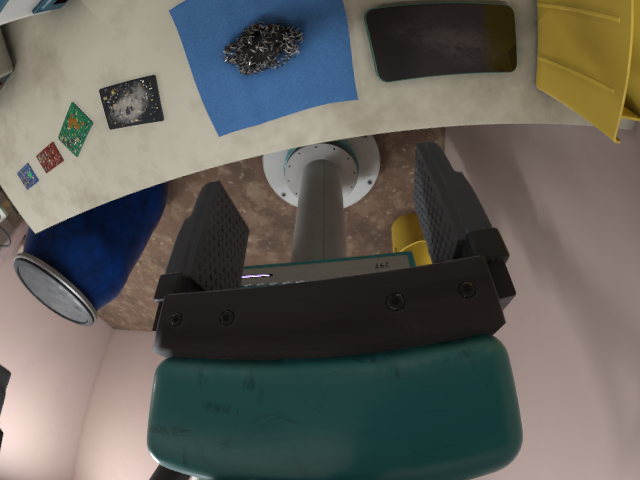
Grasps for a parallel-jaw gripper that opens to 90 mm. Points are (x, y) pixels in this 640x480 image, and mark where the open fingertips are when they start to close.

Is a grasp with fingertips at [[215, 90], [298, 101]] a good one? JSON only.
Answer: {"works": false, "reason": "misses"}

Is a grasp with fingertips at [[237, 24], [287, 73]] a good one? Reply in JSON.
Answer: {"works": true}

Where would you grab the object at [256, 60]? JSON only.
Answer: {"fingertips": [[238, 19], [292, 73]]}

